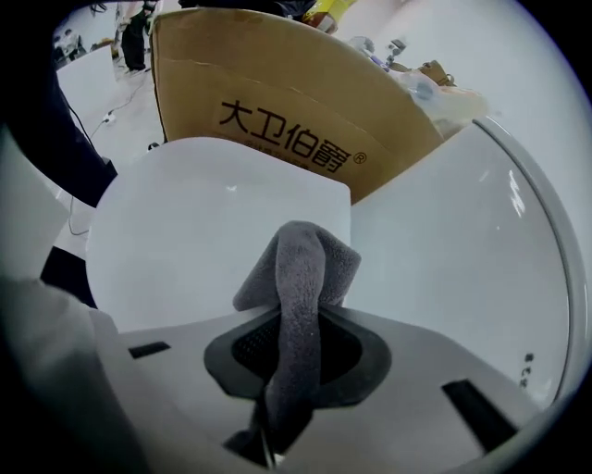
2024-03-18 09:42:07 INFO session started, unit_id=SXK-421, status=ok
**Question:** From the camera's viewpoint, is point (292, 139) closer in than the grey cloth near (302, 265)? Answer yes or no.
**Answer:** No.

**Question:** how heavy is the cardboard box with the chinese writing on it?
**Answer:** can't tell from a photo

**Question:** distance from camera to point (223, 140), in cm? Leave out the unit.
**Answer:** 21.2

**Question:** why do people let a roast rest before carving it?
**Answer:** resting helps the meat hold on to its juices, so less runs out when you cut it.

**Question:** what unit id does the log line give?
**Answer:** the unit id in the log is SXK-421.

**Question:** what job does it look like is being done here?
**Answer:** handling a grey cloth, maybe for wiping

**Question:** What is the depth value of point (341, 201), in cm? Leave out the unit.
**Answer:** 25.8

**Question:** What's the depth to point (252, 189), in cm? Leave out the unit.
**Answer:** 21.5

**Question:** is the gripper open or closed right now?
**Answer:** hard to tell, its tips are hidden

